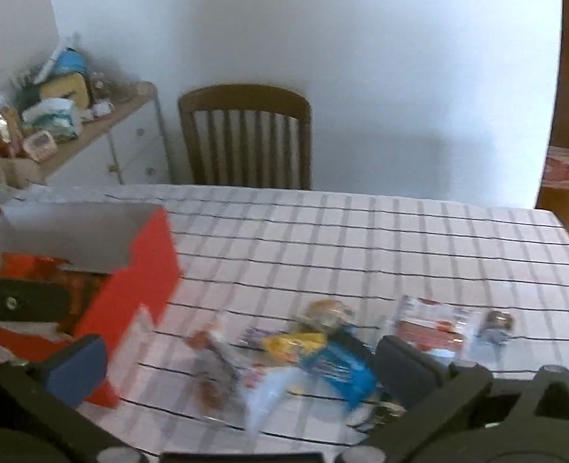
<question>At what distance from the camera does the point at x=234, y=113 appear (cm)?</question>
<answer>120.5</answer>
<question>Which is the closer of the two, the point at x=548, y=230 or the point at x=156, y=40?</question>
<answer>point at x=548, y=230</answer>
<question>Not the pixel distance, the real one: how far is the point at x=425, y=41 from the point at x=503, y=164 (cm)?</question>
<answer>44.7</answer>
